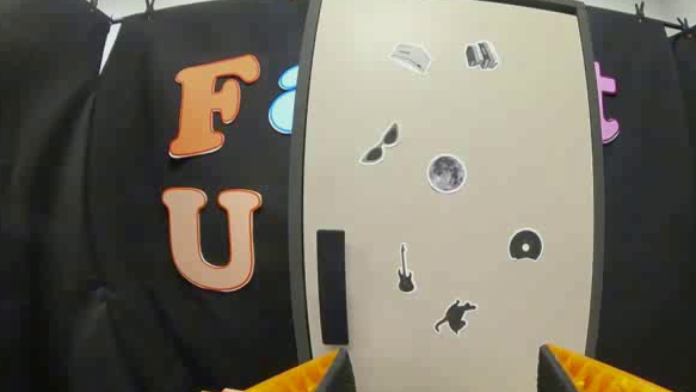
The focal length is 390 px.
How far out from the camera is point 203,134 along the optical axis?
99.8 centimetres

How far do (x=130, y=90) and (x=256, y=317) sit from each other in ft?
2.729

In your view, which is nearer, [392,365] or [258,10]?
[392,365]

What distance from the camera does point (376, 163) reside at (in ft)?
1.395

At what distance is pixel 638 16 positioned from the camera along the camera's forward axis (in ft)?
3.003

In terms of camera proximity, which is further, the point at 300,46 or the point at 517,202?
the point at 300,46

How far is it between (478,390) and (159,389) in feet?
3.276

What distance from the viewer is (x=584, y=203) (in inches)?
15.89

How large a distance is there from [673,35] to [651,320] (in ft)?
3.719

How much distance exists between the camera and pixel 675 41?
0.897 metres

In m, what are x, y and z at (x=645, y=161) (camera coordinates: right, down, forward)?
(0.849, -0.115, 0.891)

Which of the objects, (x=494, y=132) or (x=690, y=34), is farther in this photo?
(x=690, y=34)

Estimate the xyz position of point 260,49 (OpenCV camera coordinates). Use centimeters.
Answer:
(-25.9, -45.2, 99.7)

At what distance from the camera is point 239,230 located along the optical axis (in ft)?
3.182

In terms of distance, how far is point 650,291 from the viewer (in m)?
0.858

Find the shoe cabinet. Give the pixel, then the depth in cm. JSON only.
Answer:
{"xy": [449, 224], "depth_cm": 41.4}

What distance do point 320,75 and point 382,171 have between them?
14.9cm

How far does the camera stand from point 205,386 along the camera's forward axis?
0.956 meters
